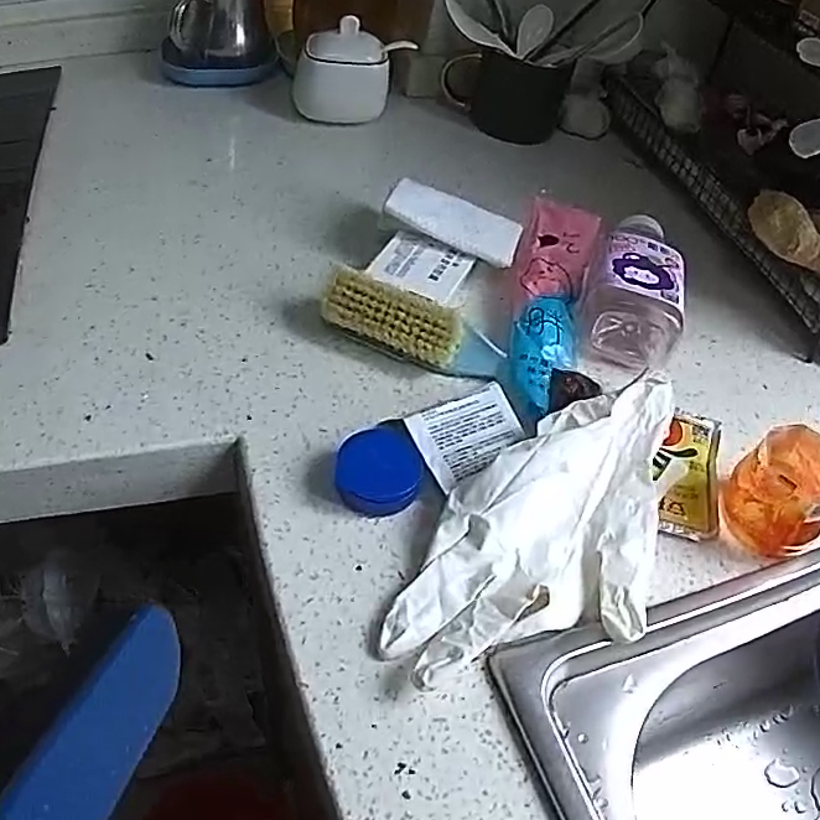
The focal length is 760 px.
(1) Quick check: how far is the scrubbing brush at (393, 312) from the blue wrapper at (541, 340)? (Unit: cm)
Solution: I'd say 9.2cm.
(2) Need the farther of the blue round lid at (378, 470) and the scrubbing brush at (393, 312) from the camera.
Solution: The scrubbing brush, it's more distant.
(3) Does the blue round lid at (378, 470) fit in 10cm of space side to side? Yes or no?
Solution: yes
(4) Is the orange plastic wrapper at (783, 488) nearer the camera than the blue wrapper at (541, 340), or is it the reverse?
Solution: The orange plastic wrapper is nearer.
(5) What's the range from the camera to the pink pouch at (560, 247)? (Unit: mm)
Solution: I'd say 507mm.
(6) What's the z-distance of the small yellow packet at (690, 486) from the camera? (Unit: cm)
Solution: Roughly 41.8cm from the viewpoint.
